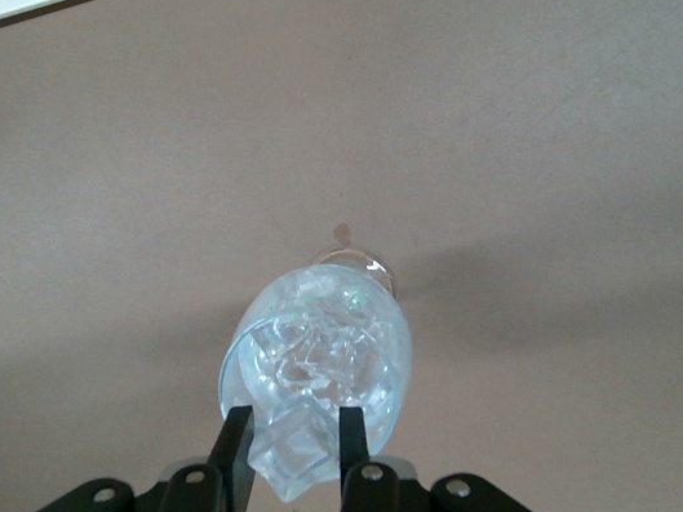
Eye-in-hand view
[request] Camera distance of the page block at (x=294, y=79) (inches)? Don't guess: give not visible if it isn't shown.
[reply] not visible
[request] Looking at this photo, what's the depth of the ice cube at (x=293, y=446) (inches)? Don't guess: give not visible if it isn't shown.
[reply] 6.4 inches, roughly.
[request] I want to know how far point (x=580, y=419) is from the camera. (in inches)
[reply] Point (x=580, y=419) sits about 14.3 inches away.
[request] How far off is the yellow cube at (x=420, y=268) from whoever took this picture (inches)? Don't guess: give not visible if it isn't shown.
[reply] not visible
